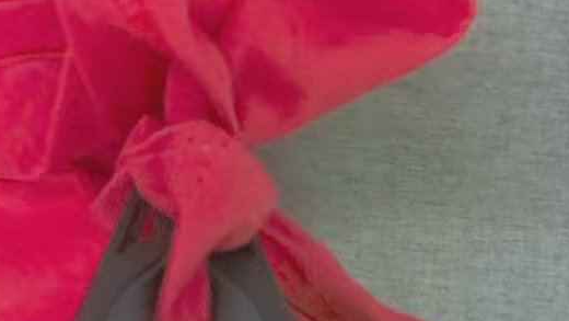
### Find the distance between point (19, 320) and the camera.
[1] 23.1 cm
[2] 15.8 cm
[2] 15.8 cm

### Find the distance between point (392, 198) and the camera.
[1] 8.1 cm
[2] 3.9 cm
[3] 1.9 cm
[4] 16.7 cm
[4] 16.7 cm

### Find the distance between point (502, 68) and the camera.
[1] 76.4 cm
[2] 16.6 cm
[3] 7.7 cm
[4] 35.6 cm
[2] 16.6 cm

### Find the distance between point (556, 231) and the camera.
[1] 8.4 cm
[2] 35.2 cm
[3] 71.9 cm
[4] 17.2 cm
[4] 17.2 cm

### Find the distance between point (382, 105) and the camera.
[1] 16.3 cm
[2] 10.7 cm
[1] 16.3 cm

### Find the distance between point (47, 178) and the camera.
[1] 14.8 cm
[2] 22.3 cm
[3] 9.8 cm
[1] 14.8 cm

